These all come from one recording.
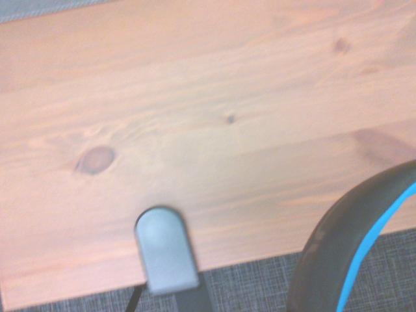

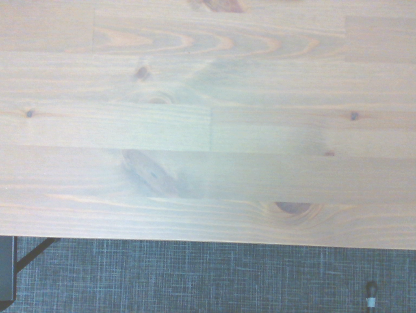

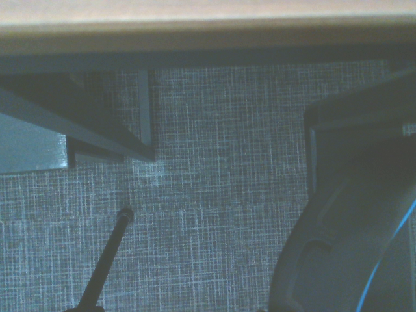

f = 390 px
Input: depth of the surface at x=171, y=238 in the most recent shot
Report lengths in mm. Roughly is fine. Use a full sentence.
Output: The camera sees the surface at x=171, y=238 in the most recent shot at a depth of 836 millimeters.
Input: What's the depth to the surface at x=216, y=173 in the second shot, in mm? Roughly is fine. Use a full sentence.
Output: The surface at x=216, y=173 in the second shot sits 371 millimeters from the camera.
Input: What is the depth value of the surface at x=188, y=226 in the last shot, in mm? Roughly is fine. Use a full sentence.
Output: The distance from the camera to the surface at x=188, y=226 in the last shot comes out to 839 millimeters.
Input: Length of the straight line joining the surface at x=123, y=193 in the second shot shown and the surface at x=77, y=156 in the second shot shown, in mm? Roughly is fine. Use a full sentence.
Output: Taking depth into account, the surface at x=123, y=193 in the second shot shown and the surface at x=77, y=156 in the second shot shown are 55 millimeters apart.
